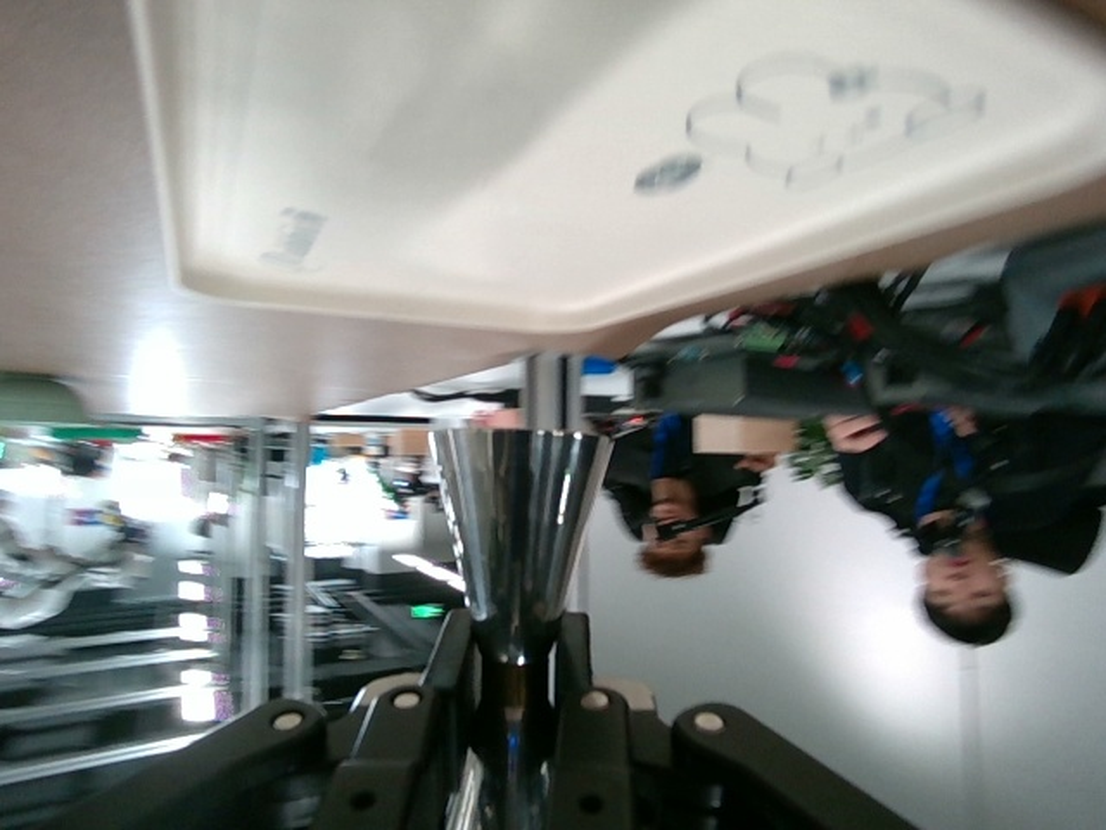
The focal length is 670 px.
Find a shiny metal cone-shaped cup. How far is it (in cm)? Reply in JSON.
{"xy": [521, 488], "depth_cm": 13.2}
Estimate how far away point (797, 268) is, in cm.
27.3
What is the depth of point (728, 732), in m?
0.11
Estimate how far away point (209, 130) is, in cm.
17.7
